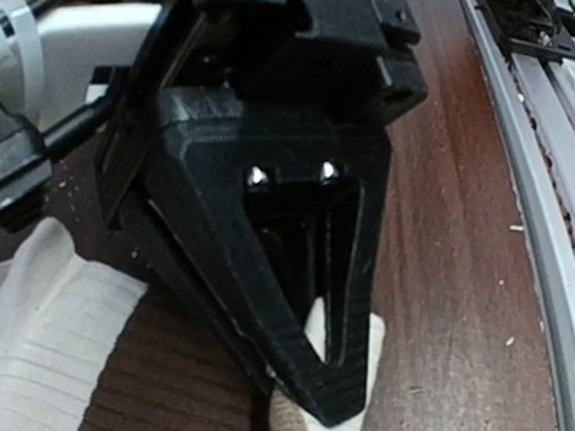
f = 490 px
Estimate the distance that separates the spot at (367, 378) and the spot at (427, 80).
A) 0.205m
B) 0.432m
A)
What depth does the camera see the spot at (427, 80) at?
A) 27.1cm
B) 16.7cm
A)
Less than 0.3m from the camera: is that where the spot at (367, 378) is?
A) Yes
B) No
A)
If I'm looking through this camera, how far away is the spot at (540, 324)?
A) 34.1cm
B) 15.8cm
B)
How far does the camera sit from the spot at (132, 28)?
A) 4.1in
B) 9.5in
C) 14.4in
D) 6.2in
A)
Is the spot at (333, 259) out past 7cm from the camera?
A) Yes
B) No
A)
